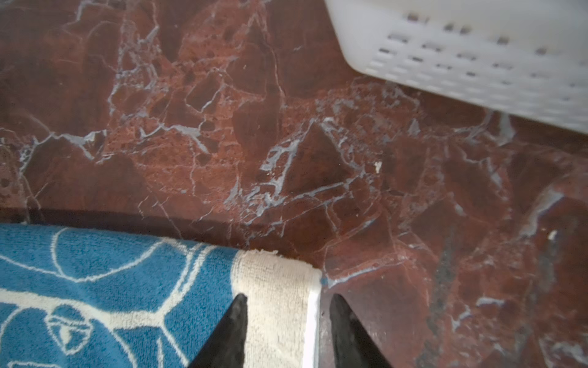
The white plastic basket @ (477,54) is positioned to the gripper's right.
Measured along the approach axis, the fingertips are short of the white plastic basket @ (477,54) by 0.6 in.
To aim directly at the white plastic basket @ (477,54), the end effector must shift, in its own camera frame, up.
